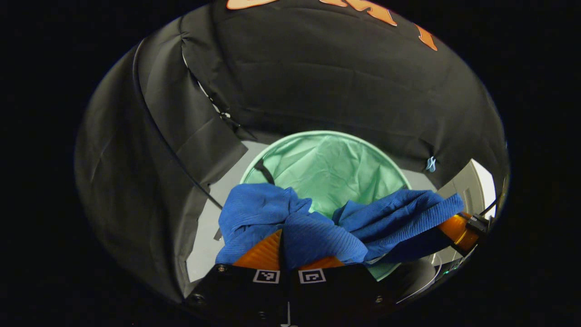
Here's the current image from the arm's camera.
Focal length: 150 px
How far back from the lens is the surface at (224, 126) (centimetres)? It's about 67 centimetres away.
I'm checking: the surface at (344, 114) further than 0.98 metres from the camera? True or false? false
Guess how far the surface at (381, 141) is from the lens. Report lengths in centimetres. The camera is 74 centimetres from the surface at (381, 141).
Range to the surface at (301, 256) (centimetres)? Looks like 9 centimetres.
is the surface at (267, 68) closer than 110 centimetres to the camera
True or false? true
